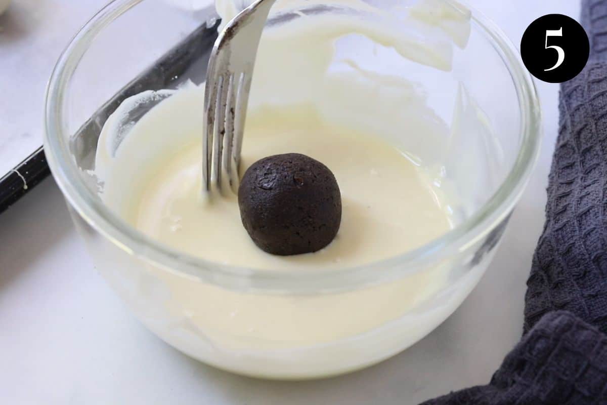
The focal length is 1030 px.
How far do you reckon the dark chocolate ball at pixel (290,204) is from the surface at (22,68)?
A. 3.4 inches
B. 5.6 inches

B. 5.6 inches

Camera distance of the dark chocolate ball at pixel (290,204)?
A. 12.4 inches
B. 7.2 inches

A. 12.4 inches

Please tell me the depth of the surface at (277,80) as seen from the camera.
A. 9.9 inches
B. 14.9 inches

B. 14.9 inches

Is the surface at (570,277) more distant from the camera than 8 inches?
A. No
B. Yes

B. Yes

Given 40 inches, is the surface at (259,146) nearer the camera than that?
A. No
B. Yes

B. Yes

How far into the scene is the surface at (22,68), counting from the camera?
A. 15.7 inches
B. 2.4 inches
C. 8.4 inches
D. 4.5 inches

A. 15.7 inches

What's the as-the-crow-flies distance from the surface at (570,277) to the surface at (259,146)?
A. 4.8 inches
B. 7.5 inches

A. 4.8 inches

